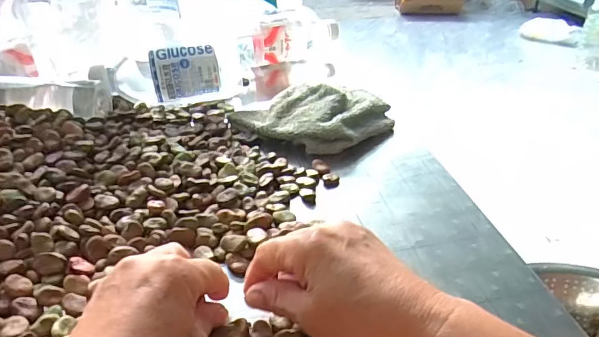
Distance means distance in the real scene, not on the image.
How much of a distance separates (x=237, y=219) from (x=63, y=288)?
135 millimetres

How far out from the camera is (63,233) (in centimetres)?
36.2

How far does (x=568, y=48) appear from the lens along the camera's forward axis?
2366mm

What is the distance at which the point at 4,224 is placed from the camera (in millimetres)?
364

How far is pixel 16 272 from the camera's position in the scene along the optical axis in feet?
1.108

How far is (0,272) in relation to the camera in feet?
1.104

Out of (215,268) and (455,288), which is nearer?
(215,268)

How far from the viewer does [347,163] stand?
49.7cm

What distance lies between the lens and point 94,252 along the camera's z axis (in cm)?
35.6

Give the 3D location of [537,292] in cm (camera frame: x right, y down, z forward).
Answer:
(16.8, 8.7, 33.6)

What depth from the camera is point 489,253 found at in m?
0.372

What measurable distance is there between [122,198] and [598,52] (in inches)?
96.49

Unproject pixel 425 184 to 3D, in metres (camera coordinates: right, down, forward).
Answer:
(0.119, 0.015, 0.449)

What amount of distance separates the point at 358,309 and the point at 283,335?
74 mm

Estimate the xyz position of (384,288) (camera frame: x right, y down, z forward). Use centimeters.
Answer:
(4.5, 6.3, 25.1)

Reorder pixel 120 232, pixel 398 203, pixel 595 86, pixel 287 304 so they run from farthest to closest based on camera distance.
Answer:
pixel 595 86 → pixel 398 203 → pixel 120 232 → pixel 287 304

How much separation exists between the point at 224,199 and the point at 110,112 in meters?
0.213

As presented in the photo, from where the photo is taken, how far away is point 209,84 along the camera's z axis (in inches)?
21.61

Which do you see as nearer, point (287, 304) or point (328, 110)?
point (287, 304)

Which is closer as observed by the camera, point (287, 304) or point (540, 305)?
point (287, 304)

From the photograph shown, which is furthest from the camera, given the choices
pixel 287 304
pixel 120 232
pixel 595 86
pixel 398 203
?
pixel 595 86

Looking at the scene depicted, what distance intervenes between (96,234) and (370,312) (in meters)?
0.227
